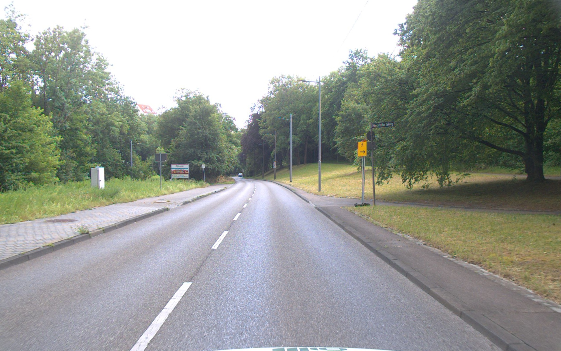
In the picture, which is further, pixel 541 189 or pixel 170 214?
pixel 541 189

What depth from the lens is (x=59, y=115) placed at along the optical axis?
53031 mm

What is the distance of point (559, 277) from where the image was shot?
619cm

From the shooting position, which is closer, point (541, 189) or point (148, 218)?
point (148, 218)

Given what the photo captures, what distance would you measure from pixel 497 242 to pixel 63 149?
5558 cm

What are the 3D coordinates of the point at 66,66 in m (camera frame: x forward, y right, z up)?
(59.11, -27.41, 12.61)

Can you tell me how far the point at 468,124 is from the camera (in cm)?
2250

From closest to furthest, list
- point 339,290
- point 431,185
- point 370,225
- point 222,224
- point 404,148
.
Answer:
point 339,290, point 370,225, point 222,224, point 404,148, point 431,185

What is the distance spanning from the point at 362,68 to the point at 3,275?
1954 centimetres

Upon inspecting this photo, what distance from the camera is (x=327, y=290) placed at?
628 cm

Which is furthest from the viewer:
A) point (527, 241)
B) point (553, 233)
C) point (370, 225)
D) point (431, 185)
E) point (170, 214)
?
point (431, 185)

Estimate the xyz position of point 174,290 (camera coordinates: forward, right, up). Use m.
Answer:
(6.31, -1.48, -1.50)

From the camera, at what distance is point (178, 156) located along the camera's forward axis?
76508mm

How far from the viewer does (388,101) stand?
73.8 ft

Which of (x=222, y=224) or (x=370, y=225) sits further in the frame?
(x=222, y=224)

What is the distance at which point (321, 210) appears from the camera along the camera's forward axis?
63.6 ft

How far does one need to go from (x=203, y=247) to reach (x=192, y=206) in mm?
14106

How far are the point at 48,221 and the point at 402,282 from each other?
41.3 ft

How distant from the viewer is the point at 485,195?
881 inches

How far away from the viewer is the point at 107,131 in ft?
242

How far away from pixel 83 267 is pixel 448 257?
20.7 feet

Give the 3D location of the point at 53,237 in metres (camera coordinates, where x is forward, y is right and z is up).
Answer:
(11.15, -5.48, -1.45)

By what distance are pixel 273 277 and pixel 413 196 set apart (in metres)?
19.1
